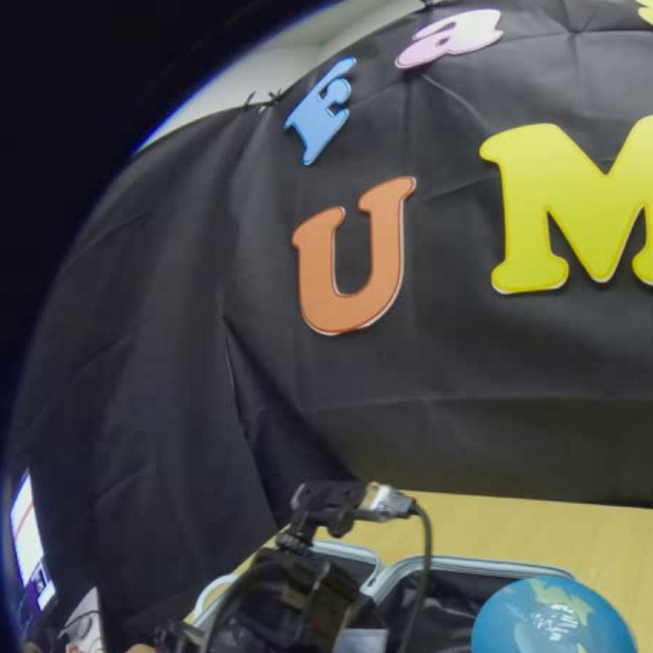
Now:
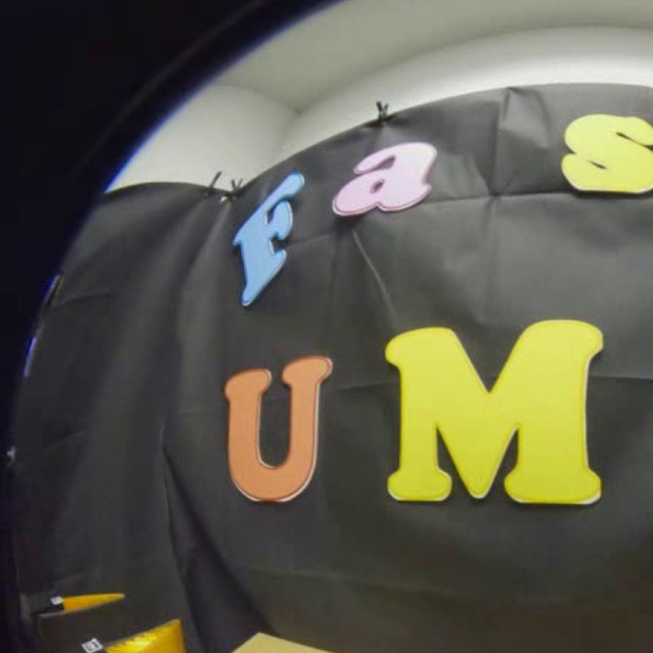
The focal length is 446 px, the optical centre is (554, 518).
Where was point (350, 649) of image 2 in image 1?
[447, 486]
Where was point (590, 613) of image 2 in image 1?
out of view
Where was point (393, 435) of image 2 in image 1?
[496, 226]
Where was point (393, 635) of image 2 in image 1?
[499, 461]
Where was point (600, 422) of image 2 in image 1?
out of view
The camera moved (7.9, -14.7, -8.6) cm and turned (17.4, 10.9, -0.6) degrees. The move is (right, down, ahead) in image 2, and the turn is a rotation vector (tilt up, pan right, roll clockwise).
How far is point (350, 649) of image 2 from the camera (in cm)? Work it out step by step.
Same point in image 1: (447, 486)
Lens distortion: too large to triangulate
Depth by eye ~ 85.2 cm
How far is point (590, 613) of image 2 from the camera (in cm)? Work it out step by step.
Same point in image 1: out of view, so can't triangulate
Depth by eye ~ 76.6 cm
